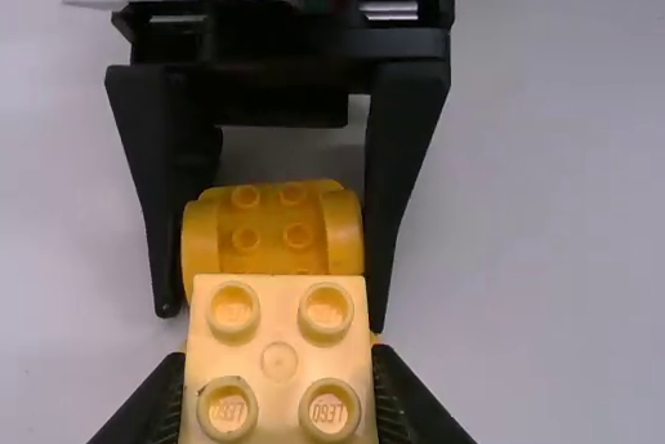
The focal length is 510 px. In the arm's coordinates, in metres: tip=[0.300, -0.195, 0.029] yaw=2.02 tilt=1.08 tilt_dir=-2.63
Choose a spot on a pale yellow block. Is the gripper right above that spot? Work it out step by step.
Pale yellow block: at (279, 436)
Spot straight below the gripper: (279, 377)
Error right in the picture ≈ 0.002 m
Error up in the picture ≈ -0.012 m
Picture right, in the arm's axes = (cos(yaw), sin(yaw)) = (cos(2.02), sin(2.02)) = (-0.434, 0.901)
Picture up, in the arm's axes = (-sin(yaw), cos(yaw)) = (-0.901, -0.434)
Move = error right * picture right + error up * picture up = 0.002 * (-0.434, 0.901) + (-0.012) * (-0.901, -0.434) = (0.010, 0.007) m
New position = tip + move = (0.300, -0.195) + (0.010, 0.007) = (0.310, -0.188) m
Distance to move = sqrt(0.010^2 + 0.007^2) = 0.012 m
Lined up (within 0.02 m)? 0.012 < 0.02, so yes
